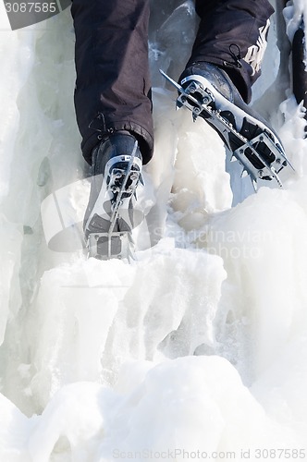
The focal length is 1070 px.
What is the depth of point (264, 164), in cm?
194.1
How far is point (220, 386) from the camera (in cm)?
143.4
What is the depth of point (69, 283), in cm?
175.5
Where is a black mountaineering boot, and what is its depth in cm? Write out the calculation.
Pixel: (231, 119)
Opposite edges: (186, 68), (280, 185)
Apparent span = √((280 − 186)² + (185 − 68)²) = 150 px
Real span ≈ 27.0 cm
Distance from the camera = focal length × real span ÷ apparent span = 1070 × 27.0 ÷ 150 = 192.6 cm
